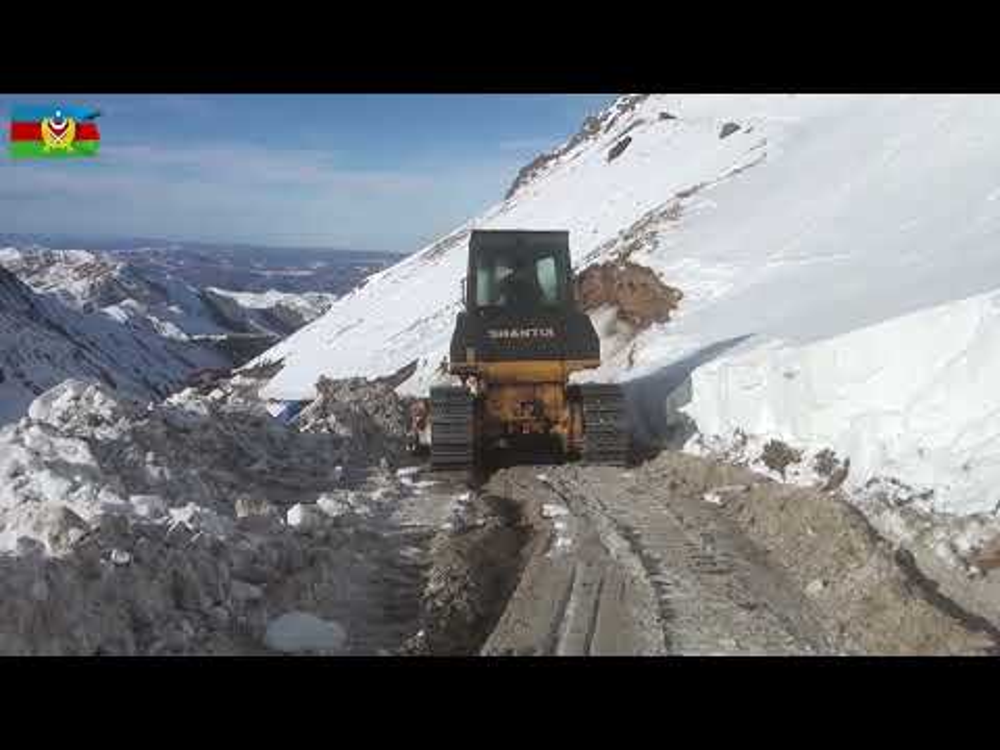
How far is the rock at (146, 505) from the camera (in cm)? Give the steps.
Opposite edges: (131, 507), (168, 507)
Real size ≈ 28.8 cm
Apparent size = 168 − 131 = 37 px
Focal length ≈ 1020 px
Distance from the camera = focal length × real size / apparent size = 1020 × 28.8 / 37 = 793.9 cm
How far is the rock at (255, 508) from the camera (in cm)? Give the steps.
Opposite edges: (234, 509), (276, 507)
Real size ≈ 37.1 cm
Apparent size = √((276 − 234)² + (509 − 507)²) = 42 px
Distance from the camera = focal length × real size / apparent size = 1020 × 37.1 / 42 = 901.0 cm
